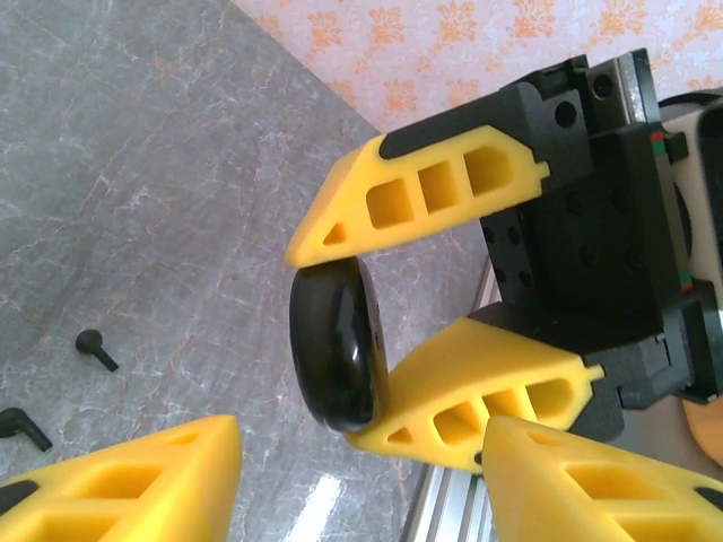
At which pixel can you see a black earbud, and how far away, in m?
(20,424), 0.244 m

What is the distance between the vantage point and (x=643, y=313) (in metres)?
0.114

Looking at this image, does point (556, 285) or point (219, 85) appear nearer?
point (556, 285)

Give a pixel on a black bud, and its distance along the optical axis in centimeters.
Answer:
(96,348), 28.4 centimeters

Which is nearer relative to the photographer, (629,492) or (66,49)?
(629,492)

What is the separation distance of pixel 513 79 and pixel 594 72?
528mm

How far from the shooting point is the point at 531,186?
10.2 centimetres

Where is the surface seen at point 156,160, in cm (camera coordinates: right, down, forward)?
(-18.0, -10.0, 39.8)

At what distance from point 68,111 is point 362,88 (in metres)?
0.407

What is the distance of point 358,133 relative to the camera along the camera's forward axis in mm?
602

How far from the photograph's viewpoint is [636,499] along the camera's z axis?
6.5 cm

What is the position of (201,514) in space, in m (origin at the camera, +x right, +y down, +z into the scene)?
(-0.025, 0.039, 0.071)

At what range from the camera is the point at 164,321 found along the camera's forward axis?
0.327 meters

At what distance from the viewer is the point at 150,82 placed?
0.443 metres

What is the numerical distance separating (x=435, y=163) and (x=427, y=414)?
6.3cm

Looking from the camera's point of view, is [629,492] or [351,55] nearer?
[629,492]

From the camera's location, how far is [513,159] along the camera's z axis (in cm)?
10.1

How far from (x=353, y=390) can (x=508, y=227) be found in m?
0.085

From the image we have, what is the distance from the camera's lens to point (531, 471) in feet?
0.232
